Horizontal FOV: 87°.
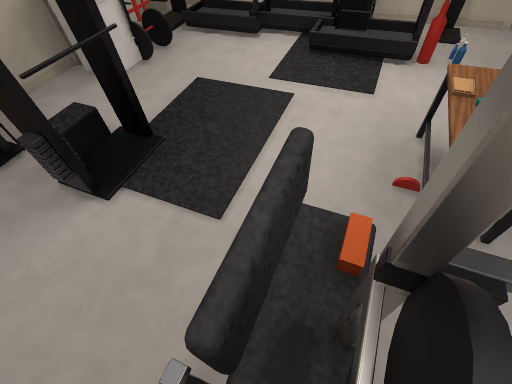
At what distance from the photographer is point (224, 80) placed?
13.360 feet

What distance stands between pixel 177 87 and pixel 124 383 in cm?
361.4

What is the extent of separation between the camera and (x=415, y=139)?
3.012 metres

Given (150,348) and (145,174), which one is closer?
(150,348)

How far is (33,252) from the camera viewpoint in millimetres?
2376

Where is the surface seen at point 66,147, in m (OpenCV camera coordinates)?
(-1.622, -0.381, 2.317)

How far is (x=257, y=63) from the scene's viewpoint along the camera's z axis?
4354mm

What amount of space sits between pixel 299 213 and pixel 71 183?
233.1 centimetres

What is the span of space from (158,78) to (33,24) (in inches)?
75.41

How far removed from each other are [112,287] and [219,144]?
5.816ft

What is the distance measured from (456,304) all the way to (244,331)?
2.467 feet

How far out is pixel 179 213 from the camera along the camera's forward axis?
255.3 cm

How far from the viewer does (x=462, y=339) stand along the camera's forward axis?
1.467 ft

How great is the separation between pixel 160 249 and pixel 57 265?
864 millimetres

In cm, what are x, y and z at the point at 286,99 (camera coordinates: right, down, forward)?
(40.7, -123.4, 361.1)

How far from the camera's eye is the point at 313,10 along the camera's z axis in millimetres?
5142

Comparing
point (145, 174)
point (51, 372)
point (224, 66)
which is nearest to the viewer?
point (51, 372)

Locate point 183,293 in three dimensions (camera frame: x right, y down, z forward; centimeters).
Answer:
(-55.5, 77.7, 207.1)

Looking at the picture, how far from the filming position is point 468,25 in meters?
4.742

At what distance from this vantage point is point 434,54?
4208mm

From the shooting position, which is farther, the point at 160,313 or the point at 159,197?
the point at 159,197

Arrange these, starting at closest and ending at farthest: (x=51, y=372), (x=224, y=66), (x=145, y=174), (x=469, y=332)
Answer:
(x=469, y=332) → (x=51, y=372) → (x=145, y=174) → (x=224, y=66)

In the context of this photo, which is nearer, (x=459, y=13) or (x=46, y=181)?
(x=46, y=181)
